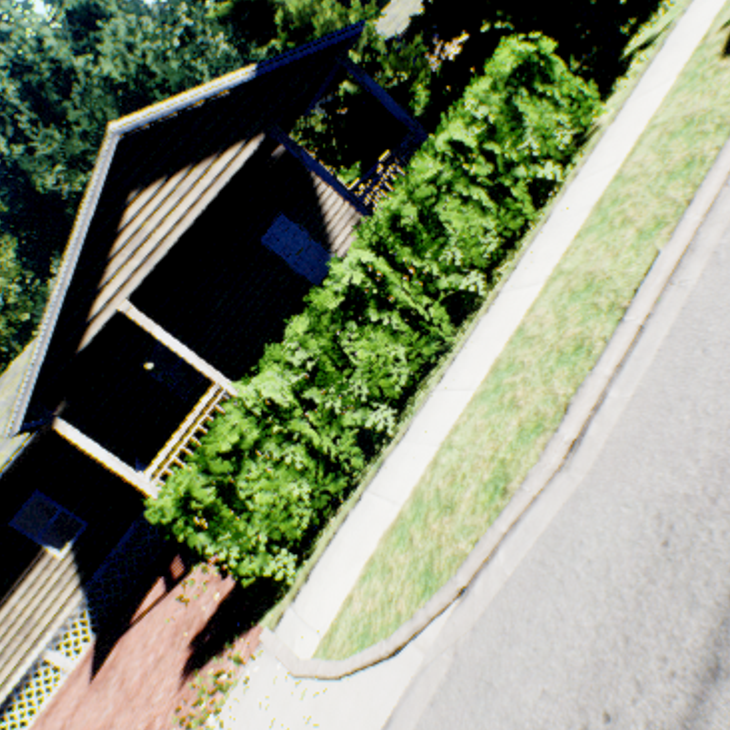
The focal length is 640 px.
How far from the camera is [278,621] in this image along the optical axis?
813 cm

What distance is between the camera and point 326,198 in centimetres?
1928

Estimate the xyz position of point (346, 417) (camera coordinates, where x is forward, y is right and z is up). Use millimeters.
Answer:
(9031, -281, -728)

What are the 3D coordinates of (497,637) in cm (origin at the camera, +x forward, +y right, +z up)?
(496, 100, -205)

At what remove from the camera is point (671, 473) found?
4.68 m

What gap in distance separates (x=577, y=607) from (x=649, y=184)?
17.7 ft

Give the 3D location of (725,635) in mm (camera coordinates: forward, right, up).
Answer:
(3603, 1954, -1463)

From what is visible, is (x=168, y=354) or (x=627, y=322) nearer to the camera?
(x=627, y=322)

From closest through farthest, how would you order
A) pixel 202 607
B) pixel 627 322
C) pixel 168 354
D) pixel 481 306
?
pixel 627 322 → pixel 481 306 → pixel 202 607 → pixel 168 354

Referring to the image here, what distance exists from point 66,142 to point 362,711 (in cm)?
5155

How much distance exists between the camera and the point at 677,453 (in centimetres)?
476

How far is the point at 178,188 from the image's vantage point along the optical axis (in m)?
12.9

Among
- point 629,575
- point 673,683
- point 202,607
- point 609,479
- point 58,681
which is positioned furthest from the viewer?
point 58,681

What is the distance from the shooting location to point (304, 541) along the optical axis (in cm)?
938

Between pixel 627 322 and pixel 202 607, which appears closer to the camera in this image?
pixel 627 322

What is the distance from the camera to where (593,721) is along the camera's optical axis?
3.89 meters

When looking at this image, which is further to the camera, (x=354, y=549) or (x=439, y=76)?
(x=439, y=76)

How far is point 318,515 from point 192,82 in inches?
1847

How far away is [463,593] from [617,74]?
10623 millimetres

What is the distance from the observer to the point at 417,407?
29.5 feet

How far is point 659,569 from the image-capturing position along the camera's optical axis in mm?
4212

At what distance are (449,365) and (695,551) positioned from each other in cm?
519

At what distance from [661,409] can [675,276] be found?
1.75 meters
